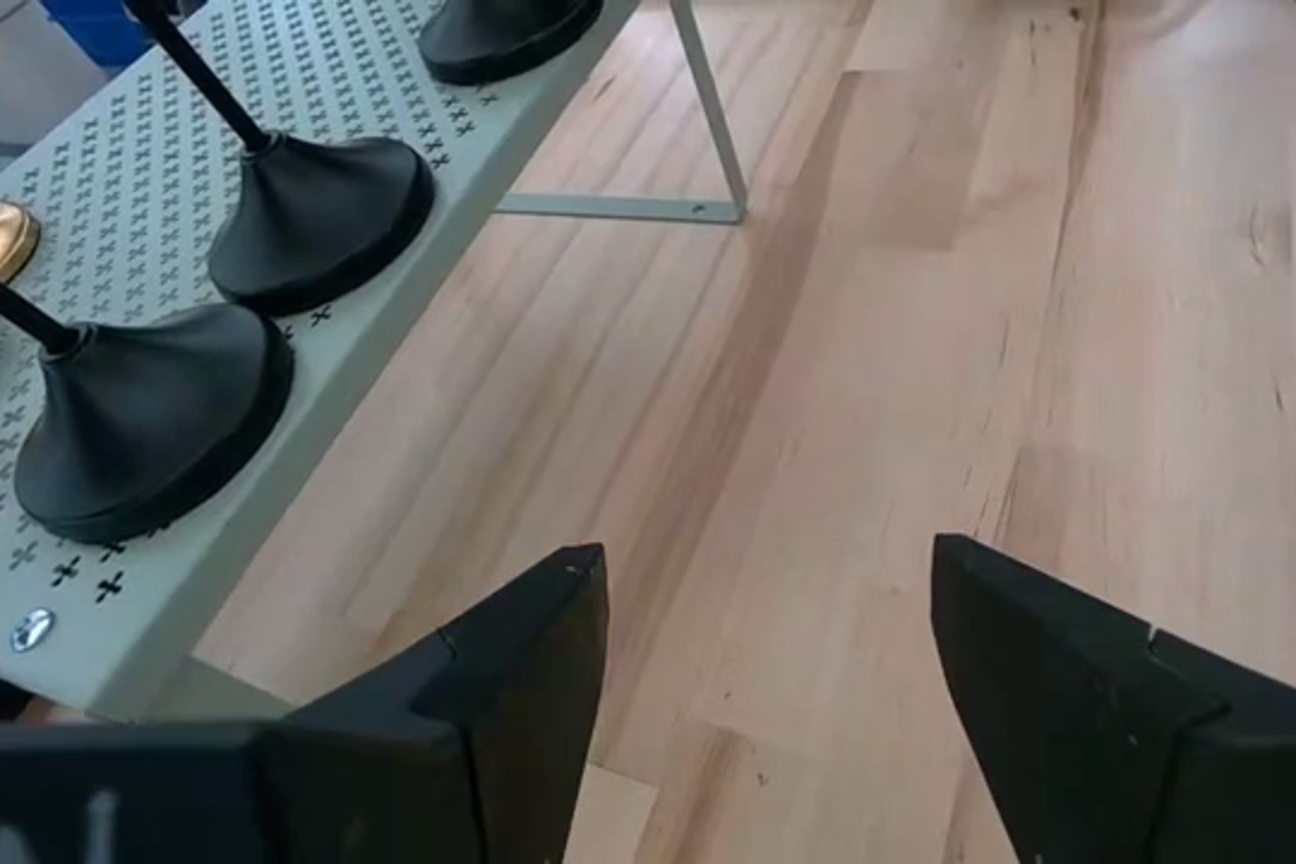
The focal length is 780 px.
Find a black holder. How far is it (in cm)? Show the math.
Location: (166, 392)
Edge pixels: (59, 533), (107, 328)
Span in pixels = √((107 - 59)² + (533 - 328)²) = 211 px
Real span ≈ 4.6 cm
Distance = focal length × real span / span in pixels = 780 × 4.6 / 211 = 17.0 cm
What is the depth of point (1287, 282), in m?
0.318
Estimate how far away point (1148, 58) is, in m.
0.417
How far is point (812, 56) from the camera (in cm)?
49.0
